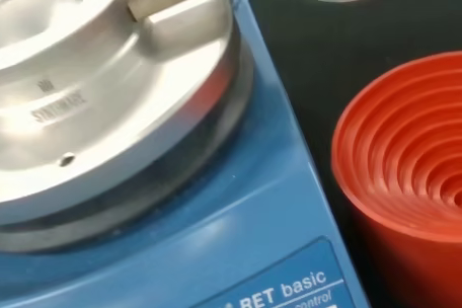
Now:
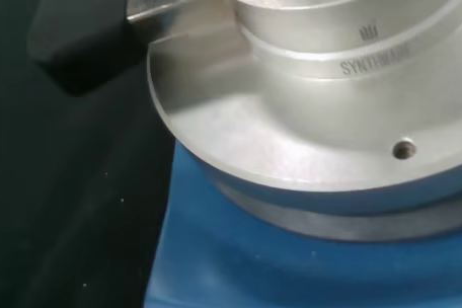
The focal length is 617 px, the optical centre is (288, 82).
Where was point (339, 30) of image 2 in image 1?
[23, 86]
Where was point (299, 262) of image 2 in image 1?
[14, 277]
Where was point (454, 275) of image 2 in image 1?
[124, 256]
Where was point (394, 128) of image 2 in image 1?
[66, 149]
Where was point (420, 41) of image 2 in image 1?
[90, 89]
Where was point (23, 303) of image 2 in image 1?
out of view
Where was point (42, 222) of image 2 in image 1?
out of view
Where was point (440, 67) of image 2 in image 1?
[105, 106]
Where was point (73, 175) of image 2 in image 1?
out of view
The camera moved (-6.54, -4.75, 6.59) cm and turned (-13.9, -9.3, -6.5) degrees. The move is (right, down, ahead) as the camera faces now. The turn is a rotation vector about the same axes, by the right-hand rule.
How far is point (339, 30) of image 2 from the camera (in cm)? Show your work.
Match in image 1: (23, 86)
Lens distortion: small
Corrected for the turn = (23, 86) rotated by (13.9, 9.3, 6.5) degrees = (138, -87)
Parallax in x = 138 − 339 = -201 px
Pixels from centre = 138 − 288 = -150 px
Depth = (focal length × move right − pixels from centre × move ahead) / parallax = (617 × (-6.54) − (-150) × 6.59) / (-201) = (-4035.18 − (-988.5)) / (-201) = -3046.68 / (-201) = 15.2 cm
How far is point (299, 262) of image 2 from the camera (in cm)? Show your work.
Match in image 1: (14, 277)
Lens distortion: small
Corrected for the turn = (14, 277) rotated by (13.9, 9.3, 6.5) degrees = (125, 92)
Parallax in x = 125 − 299 = -174 px
Pixels from centre = 125 − 288 = -163 px
Depth = (focal length × move right − pixels from centre × move ahead) / parallax = (617 × (-6.54) − (-163) × 6.59) / (-174) = (-4035.18 − (-1074.17)) / (-174) = -2961.01 / (-174) = 17.0 cm
